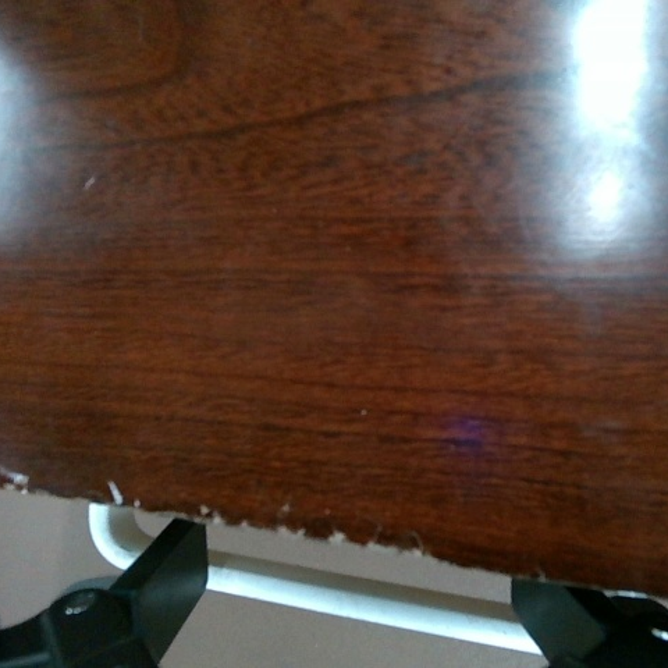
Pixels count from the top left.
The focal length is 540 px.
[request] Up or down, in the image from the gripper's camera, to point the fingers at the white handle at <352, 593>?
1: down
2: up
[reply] 1: down
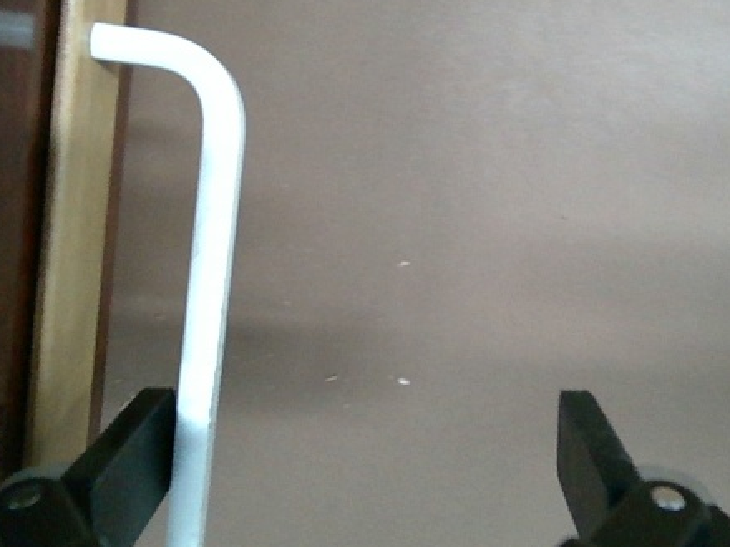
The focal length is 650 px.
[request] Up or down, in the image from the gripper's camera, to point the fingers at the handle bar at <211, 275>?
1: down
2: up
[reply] 2: up
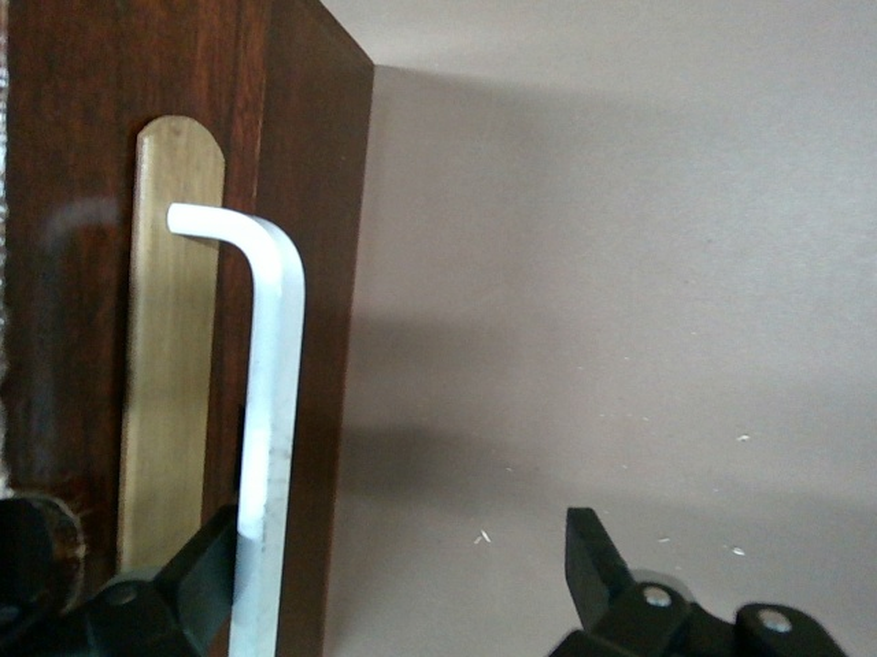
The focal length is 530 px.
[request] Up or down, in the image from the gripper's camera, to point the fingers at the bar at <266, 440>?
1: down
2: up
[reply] 2: up
